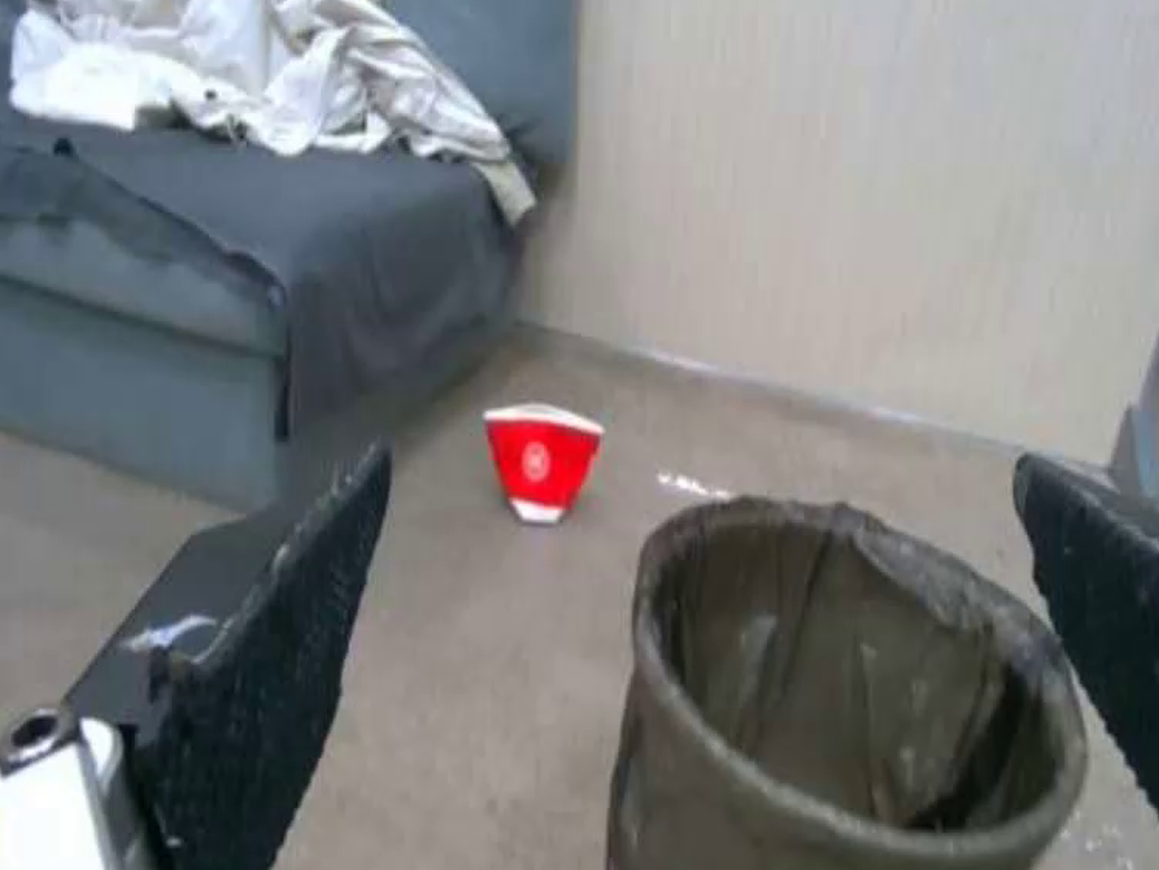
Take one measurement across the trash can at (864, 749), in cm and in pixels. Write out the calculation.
Actual size ≈ 24.4 cm
Edges: (622, 731), (1085, 767)
Size in pixels = √((1085 − 622)² + (767 − 731)²) = 464 px
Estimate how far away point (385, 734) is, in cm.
69.5
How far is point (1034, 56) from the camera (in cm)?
130.0
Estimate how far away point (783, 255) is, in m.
1.474
